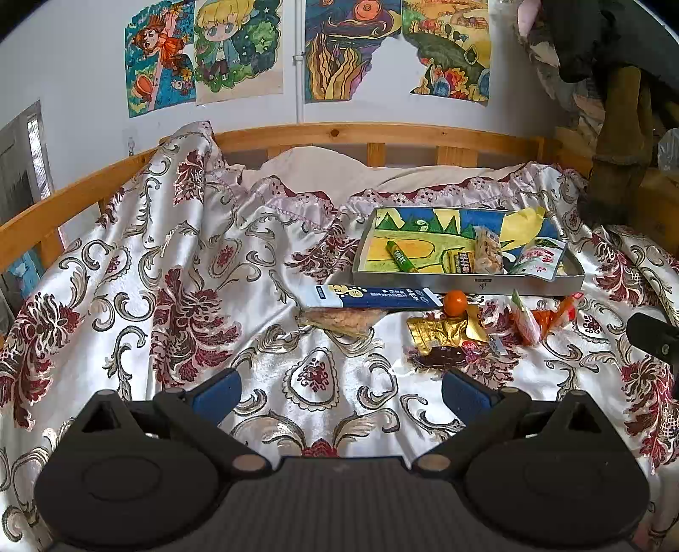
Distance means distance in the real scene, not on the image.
Any idea how far pixel (489, 435) is from pixel (394, 61)? 90.8 cm
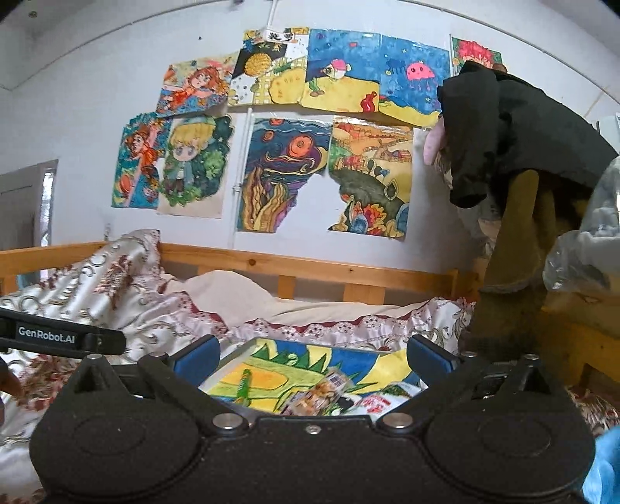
Any idea how far pixel (228, 200) is from pixel (215, 53)? 60.5 cm
